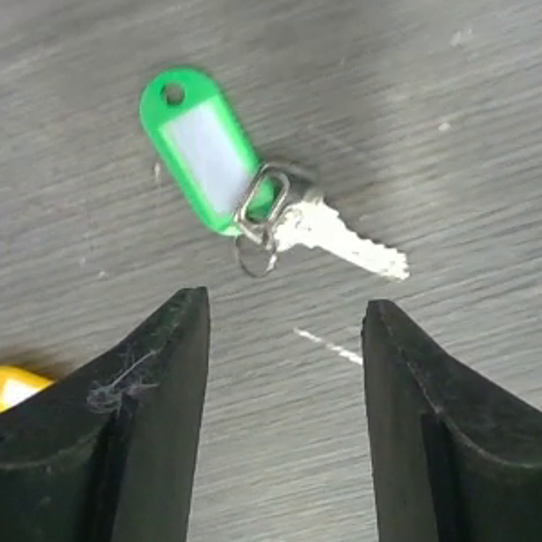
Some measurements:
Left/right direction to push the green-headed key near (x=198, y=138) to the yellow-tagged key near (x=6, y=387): left.
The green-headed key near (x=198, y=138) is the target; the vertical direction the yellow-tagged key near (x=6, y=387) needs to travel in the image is up.
